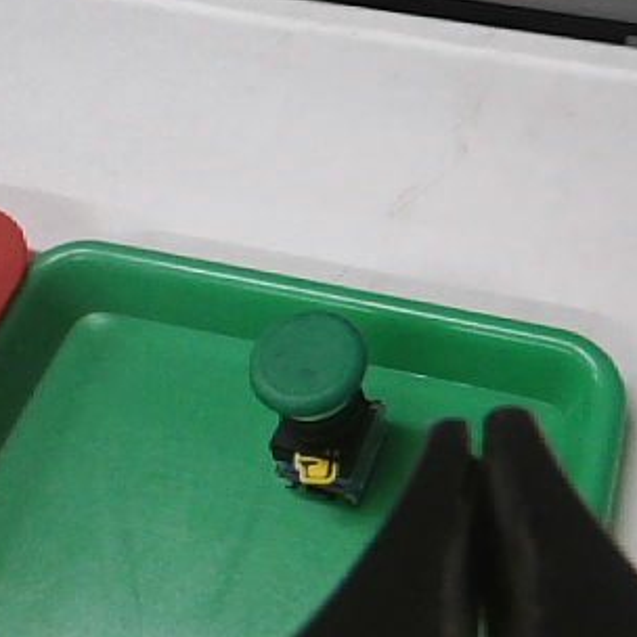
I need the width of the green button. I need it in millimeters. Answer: 38 mm, roughly.
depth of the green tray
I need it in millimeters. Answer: It's about 375 mm away.
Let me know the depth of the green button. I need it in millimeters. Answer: Somewhere near 334 mm.
